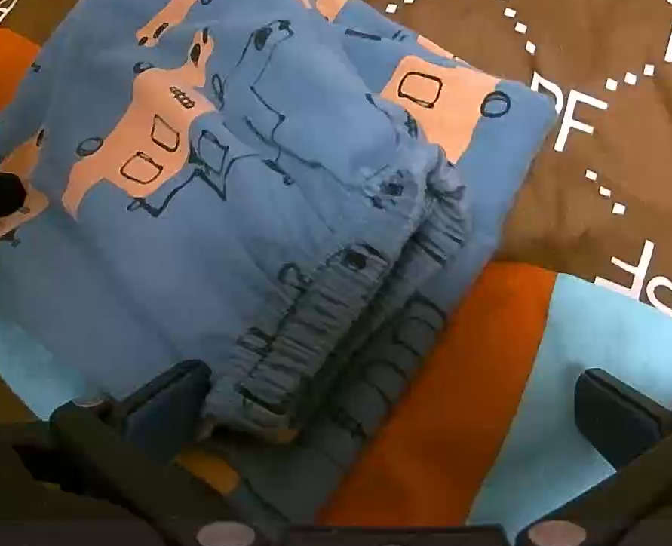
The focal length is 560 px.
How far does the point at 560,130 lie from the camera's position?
198mm

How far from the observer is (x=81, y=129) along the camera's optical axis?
0.199 m

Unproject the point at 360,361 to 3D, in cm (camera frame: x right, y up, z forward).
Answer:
(0.7, -2.5, 15.7)

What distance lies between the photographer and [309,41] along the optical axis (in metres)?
0.184

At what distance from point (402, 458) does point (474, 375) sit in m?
0.032

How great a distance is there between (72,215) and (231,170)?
66mm

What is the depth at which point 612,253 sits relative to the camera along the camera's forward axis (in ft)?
0.572

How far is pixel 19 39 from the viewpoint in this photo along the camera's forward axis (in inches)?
10.91

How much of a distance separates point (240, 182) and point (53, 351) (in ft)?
0.284

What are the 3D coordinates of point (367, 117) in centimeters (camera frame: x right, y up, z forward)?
(1.0, 4.9, 17.3)

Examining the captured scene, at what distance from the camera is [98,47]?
0.209 metres

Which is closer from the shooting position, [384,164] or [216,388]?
[216,388]

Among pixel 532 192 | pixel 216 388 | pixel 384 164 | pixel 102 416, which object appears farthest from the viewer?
pixel 532 192

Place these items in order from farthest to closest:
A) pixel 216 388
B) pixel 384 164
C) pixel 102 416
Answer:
pixel 384 164
pixel 216 388
pixel 102 416

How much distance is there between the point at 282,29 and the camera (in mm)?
187

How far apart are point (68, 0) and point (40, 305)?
214 mm

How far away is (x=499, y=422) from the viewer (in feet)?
0.493

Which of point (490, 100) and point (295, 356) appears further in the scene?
point (490, 100)

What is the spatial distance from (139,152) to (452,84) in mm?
112

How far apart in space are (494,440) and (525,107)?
11.2 centimetres

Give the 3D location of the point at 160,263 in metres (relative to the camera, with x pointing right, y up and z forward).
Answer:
(-0.055, 0.002, 0.169)

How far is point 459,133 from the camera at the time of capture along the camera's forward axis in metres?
0.183
